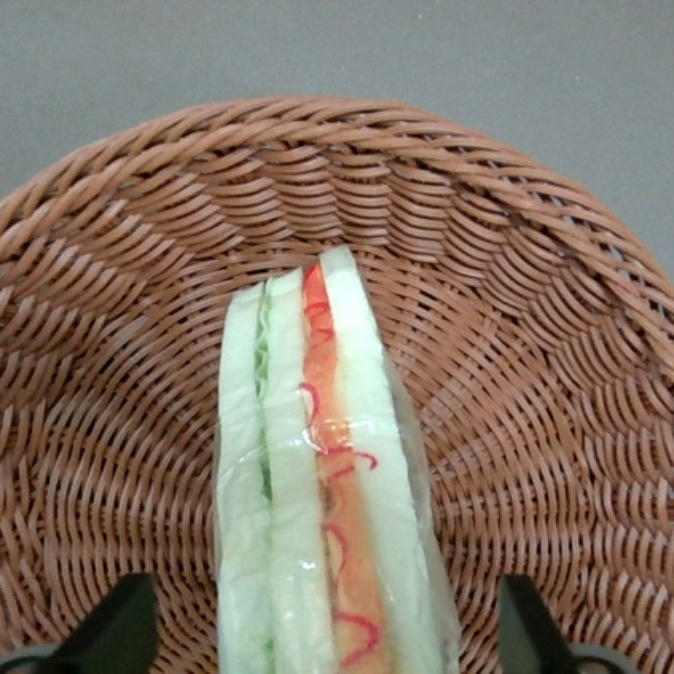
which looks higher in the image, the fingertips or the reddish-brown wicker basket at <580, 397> The reddish-brown wicker basket at <580, 397>.
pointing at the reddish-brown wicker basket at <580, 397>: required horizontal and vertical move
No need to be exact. 9 centimeters to the right, 4 centimeters up.
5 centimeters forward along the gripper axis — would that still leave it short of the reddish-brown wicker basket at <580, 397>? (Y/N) Y.
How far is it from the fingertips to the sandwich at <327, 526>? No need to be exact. 3 centimeters.
